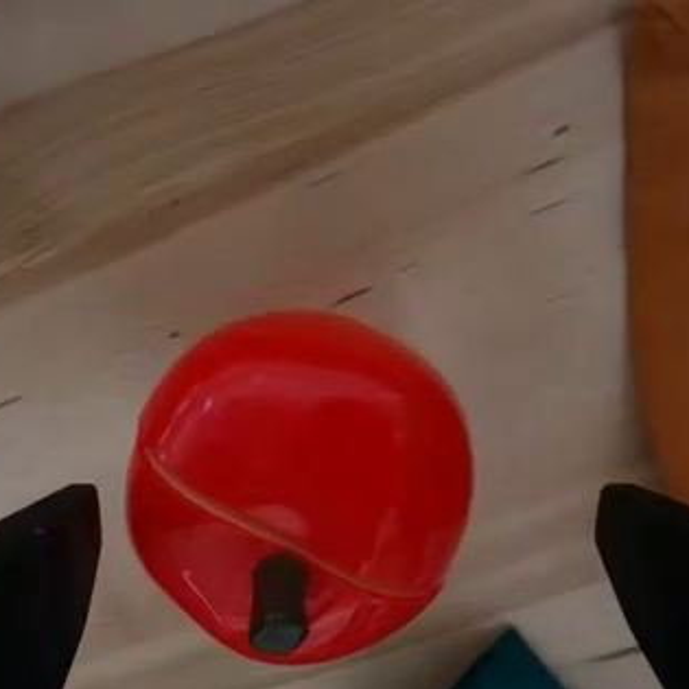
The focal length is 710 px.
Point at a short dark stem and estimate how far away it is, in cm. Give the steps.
Position in the image: (278, 602)
Edge pixels: (278, 554), (278, 655)
Span in pixels = 655 - 554 = 101 px
True span ~ 1.4 cm
Distance = focal length * true span / span in pixels = 710 * 1.4 / 101 = 9.8 cm
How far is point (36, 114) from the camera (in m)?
0.134
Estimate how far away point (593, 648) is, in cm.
17.0
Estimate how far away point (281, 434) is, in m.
0.099
